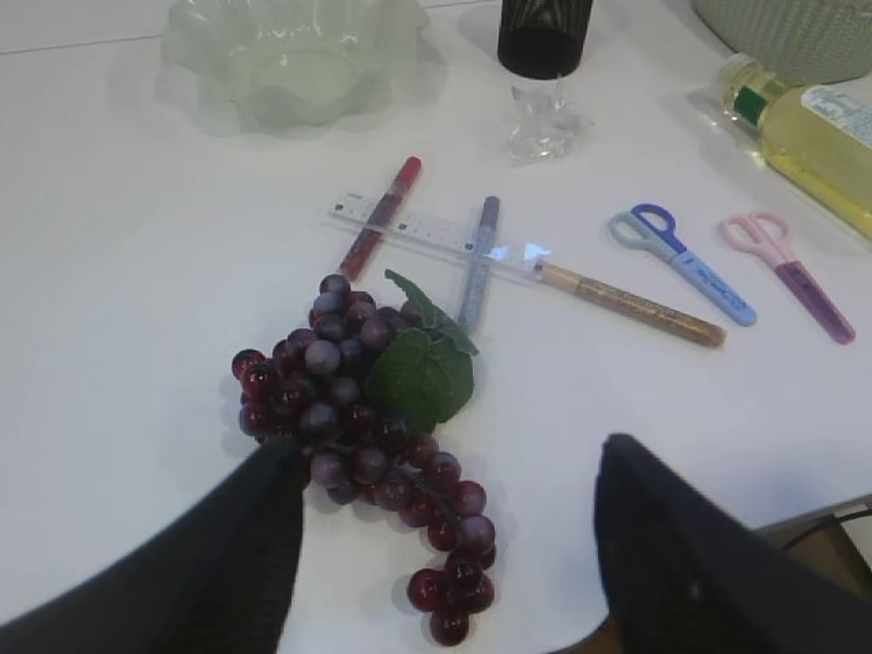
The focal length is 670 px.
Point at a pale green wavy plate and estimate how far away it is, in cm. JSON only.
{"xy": [293, 56], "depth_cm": 62.6}
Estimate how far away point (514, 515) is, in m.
0.359
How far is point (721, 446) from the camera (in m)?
0.388
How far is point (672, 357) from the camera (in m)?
0.426
